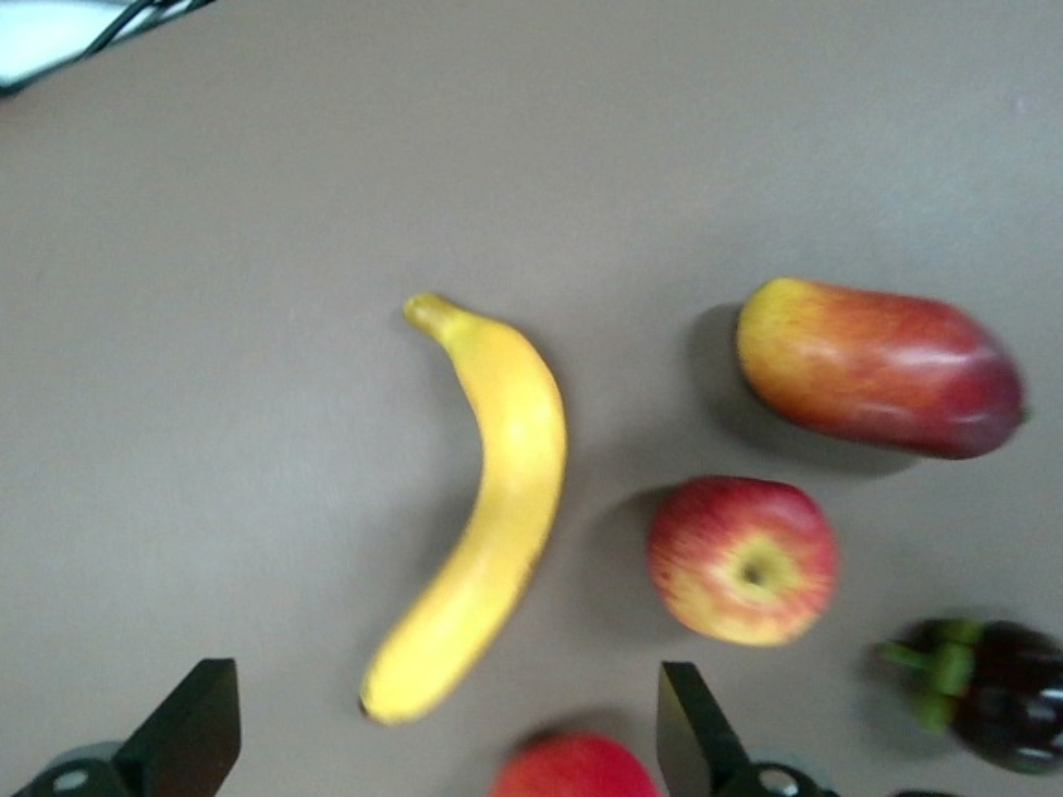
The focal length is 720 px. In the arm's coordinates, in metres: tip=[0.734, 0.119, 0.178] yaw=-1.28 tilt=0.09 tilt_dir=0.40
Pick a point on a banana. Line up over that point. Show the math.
Banana: at (453, 623)
Where the gripper would land: (472, 577)
Error right in the picture: about -0.008 m
Error up in the picture: about -0.020 m
Picture right, in the arm's axes = (cos(yaw), sin(yaw)) = (cos(-1.28), sin(-1.28)) = (0.287, -0.958)
Picture up, in the arm's axes = (-sin(yaw), cos(yaw)) = (0.958, 0.287)
Move = error right * picture right + error up * picture up = -0.008 * (0.287, -0.958) + (-0.020) * (0.958, 0.287) = (-0.021, 0.002) m
Goal = tip + move = (0.734, 0.119) + (-0.021, 0.002) = (0.713, 0.121) m
Distance to move = sqrt((-0.021)^2 + 0.002^2) = 0.021 m
Lined up to begin with (within 0.02 m)? 0.021 >= 0.02, so no
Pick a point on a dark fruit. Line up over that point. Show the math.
Dark fruit: at (995, 680)
Where the gripper would land: (472, 577)
Error right in the picture: about 0.218 m
Error up in the picture: about -0.045 m
Picture right, in the arm's axes = (cos(yaw), sin(yaw)) = (cos(-1.28), sin(-1.28)) = (0.287, -0.958)
Picture up, in the arm's axes = (-sin(yaw), cos(yaw)) = (0.958, 0.287)
Move = error right * picture right + error up * picture up = 0.218 * (0.287, -0.958) + (-0.045) * (0.958, 0.287) = (0.019, -0.222) m
Goal = tip + move = (0.734, 0.119) + (0.019, -0.222) = (0.753, -0.103) m
Distance to move = sqrt(0.019^2 + (-0.222)^2) = 0.223 m
Lined up to begin with (within 0.02 m)? 0.223 >= 0.02, so no
